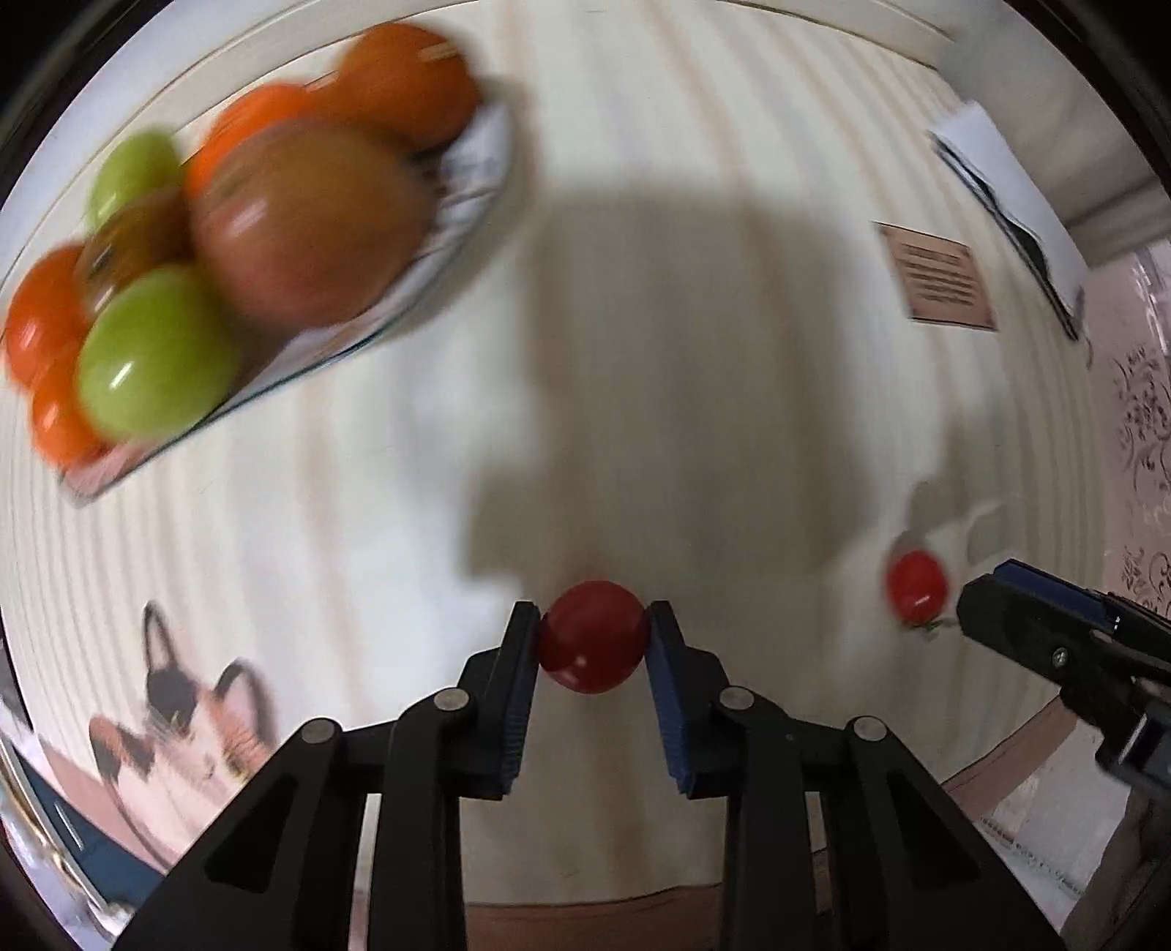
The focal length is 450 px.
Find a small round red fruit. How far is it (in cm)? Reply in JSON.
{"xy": [591, 641], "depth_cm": 10.7}
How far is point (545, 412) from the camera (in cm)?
13.4
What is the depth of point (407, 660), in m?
0.133
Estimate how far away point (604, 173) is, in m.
0.135
